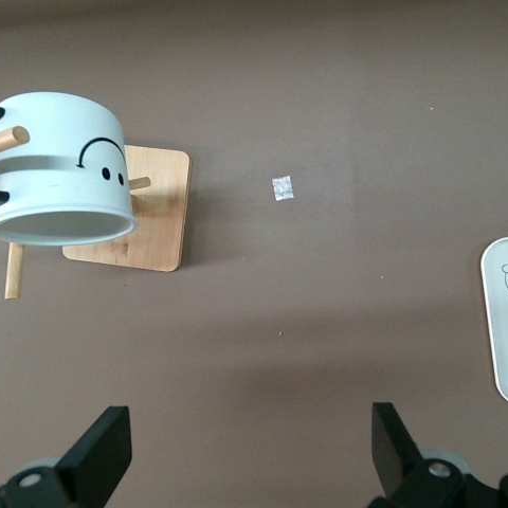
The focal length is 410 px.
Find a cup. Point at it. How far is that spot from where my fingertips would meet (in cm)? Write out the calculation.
Where the fingertips would meet: pixel (253, 413), depth ≈ 16.4 cm
Cup: pixel (59, 169), depth ≈ 26.2 cm
Ahead = object depth − fingertip depth = 26.2 − 16.4 = 9.8 cm
Right of the fingertips ≈ -13.1 cm
Down from the fingertips ≈ -11.9 cm
Distance = √(ahead² + right² + down²) = √(9.8² + (-13.1)² + (-11.9)²) = 20.2 cm
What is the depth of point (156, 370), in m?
0.563
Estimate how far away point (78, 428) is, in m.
0.573
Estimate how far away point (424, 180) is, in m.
0.531
